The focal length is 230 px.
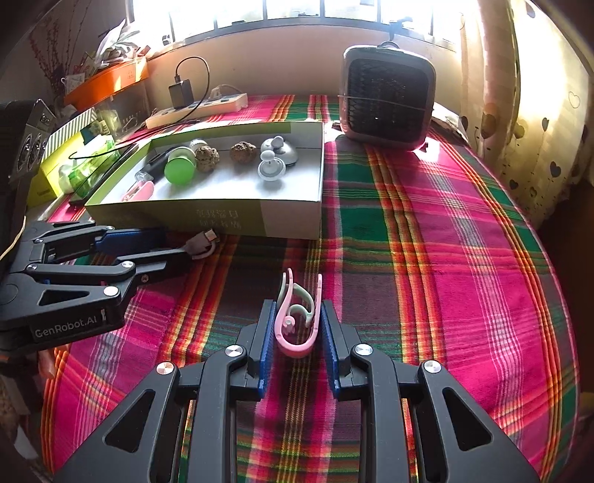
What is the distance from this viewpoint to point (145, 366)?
105mm

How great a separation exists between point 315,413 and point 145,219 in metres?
0.189

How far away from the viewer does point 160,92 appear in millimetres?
481

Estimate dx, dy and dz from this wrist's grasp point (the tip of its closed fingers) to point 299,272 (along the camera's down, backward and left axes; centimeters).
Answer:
(-2.2, -1.8, -0.1)

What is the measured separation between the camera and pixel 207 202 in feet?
0.469

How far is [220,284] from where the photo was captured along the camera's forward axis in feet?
0.469

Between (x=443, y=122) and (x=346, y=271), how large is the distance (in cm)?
37.3

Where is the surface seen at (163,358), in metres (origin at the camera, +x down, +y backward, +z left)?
(0.066, -0.110, 0.080)

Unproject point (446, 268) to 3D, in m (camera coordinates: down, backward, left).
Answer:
(0.014, -0.141, -0.111)

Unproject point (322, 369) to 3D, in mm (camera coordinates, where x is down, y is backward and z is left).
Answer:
(63, -107, -14)

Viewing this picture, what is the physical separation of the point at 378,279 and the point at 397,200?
0.088m

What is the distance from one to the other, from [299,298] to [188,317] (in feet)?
0.235

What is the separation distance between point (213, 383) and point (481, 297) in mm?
174

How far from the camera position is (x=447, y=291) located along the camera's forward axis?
0.426 feet

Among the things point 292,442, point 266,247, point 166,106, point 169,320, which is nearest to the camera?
point 292,442

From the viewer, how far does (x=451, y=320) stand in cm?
11.6

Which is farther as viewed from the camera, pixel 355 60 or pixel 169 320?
pixel 355 60

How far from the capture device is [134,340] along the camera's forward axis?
116 mm

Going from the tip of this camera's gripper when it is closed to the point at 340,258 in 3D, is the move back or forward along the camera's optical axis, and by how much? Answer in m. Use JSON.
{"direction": "forward", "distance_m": 0.022}

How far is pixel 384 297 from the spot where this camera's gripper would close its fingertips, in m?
0.054

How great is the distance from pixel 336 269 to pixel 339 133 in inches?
8.95

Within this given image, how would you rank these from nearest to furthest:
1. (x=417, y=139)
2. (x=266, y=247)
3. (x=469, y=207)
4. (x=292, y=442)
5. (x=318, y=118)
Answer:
(x=292, y=442), (x=266, y=247), (x=469, y=207), (x=417, y=139), (x=318, y=118)

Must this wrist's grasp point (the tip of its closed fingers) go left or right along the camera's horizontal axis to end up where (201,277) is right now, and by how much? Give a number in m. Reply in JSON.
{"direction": "left", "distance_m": 0.065}

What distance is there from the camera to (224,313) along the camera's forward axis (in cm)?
13.0

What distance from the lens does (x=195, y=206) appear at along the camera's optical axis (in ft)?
0.483

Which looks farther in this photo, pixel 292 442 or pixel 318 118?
pixel 318 118

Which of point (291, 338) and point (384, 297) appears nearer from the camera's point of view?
point (291, 338)
